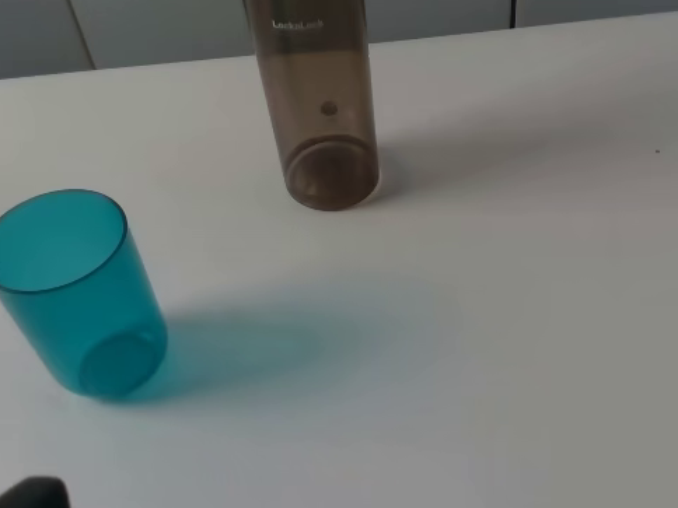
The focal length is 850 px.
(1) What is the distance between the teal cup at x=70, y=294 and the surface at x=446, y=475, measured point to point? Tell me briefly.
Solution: It's about 18.3 cm.
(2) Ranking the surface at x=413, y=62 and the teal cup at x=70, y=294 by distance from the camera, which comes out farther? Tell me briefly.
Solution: The more distant is the surface at x=413, y=62.
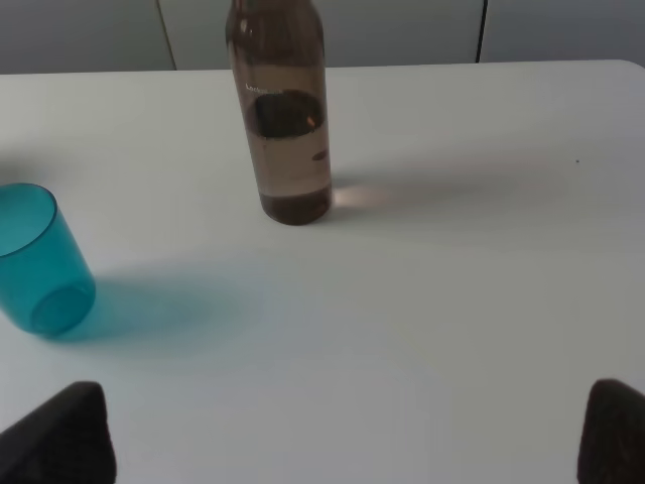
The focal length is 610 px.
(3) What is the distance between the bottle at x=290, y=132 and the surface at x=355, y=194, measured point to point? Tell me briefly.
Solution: It's about 10.1 cm.
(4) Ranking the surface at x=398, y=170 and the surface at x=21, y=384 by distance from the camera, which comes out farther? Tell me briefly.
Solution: The more distant is the surface at x=398, y=170.
